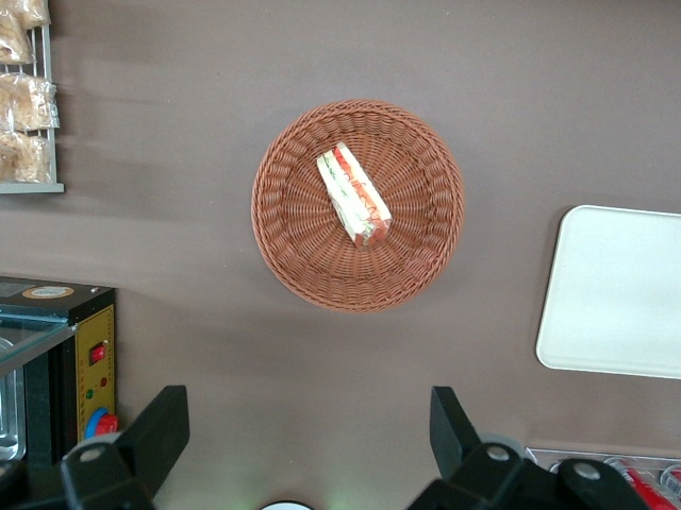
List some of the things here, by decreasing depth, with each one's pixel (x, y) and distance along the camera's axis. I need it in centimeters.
- white rectangular tray: [613, 301], 65.0 cm
- brown wicker basket: [298, 233], 61.5 cm
- packaged bread: [31, 160], 57.6 cm
- gray wire rack: [39, 36], 57.1 cm
- packaged bread: [4, 168], 56.8 cm
- packaged bread: [34, 107], 56.3 cm
- black and yellow oven: [57, 344], 50.9 cm
- packaged bread: [362, 211], 50.0 cm

